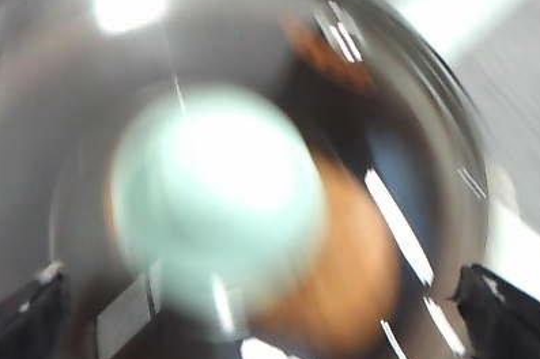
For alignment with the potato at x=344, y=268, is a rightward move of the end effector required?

Yep.

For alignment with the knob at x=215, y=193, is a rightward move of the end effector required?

Nope.

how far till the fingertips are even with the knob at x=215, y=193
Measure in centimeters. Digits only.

1.8

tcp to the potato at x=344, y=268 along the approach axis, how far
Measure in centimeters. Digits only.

4.7

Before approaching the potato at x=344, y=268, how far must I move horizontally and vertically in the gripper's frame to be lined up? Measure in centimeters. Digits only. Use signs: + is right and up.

2.1, -2.5

